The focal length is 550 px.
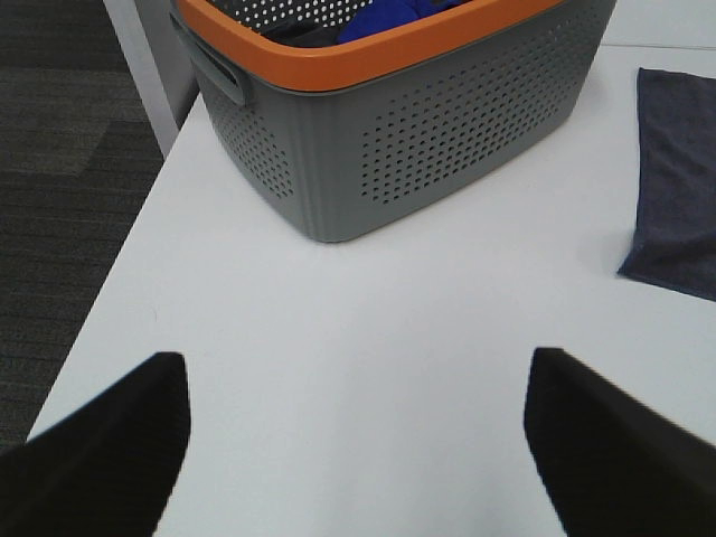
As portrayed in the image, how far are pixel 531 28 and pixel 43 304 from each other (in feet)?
4.220

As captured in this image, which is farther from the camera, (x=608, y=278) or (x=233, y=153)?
(x=233, y=153)

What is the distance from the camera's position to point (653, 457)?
0.253 feet

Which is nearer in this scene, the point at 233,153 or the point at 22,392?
the point at 233,153

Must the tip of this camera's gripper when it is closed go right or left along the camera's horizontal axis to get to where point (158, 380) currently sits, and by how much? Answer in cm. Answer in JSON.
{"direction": "left", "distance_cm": 3.6}

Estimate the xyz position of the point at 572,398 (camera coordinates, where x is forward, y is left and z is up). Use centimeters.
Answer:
(10.0, -3.9, -2.8)

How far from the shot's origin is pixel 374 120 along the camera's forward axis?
0.380 metres

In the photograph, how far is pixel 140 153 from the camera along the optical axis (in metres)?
1.643

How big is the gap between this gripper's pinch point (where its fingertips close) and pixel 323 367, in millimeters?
292

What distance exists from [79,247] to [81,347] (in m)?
1.117

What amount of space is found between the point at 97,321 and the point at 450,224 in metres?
0.304

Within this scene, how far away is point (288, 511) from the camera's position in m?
0.344

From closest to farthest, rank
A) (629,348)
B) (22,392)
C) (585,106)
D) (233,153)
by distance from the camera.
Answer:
(629,348) < (233,153) < (585,106) < (22,392)

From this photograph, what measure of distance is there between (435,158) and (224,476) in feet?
0.926

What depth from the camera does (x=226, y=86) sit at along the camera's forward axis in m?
0.407

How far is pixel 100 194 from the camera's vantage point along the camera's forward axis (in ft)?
5.064

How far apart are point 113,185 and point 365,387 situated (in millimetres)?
1383

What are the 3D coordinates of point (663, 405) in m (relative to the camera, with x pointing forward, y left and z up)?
(0.383, -0.212, -0.111)

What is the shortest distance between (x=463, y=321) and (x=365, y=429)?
0.376 feet

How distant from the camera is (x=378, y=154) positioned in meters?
0.410

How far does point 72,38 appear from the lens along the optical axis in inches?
81.48

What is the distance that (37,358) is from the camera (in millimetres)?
1222

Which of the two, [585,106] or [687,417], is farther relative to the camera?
[585,106]

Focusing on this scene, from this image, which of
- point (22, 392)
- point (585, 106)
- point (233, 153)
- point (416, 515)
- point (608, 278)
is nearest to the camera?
point (416, 515)

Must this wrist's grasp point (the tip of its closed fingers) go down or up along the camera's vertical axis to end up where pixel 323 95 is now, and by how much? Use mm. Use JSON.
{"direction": "up", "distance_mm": 124}

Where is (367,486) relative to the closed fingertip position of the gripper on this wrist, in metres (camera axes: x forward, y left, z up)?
(0.232, -0.007, -0.122)

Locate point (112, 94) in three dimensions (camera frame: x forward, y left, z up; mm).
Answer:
(1836, 803, 493)
